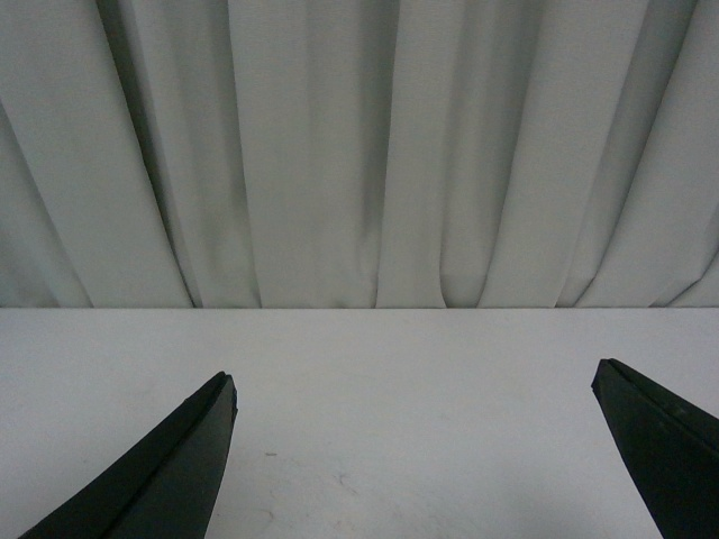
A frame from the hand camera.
How far does the surface at x=152, y=436 lie from the point of view of this shot?
[1] 5.5 cm
[2] 7.7 cm
2
I'd like the distance from the camera to the surface at x=413, y=167.
[1] 42.7 cm
[2] 12.6 cm
[3] 78.6 cm
[4] 23.2 cm
1
Tell me how much more distant the surface at x=301, y=65 is than the surface at x=217, y=385.
[1] 13.9 cm
[2] 29.1 cm
2
how far away is the surface at x=511, y=157 from the camera in this shot
[1] 163.0 cm
[2] 84.8 cm
[3] 23.0 cm
[4] 44.2 cm
4
Calculate the distance from the surface at x=270, y=402 to the surface at x=301, y=65.
[1] 31.1 cm
[2] 48.7 cm
[3] 76.4 cm
1
please estimate depth for the surface at x=270, y=402
[1] 79.1 cm
[2] 23.9 cm
[3] 144.0 cm
[4] 43.5 cm
4
At what distance from the camera does the surface at x=416, y=366 appear?
[1] 47.8 cm
[2] 81.5 cm
1
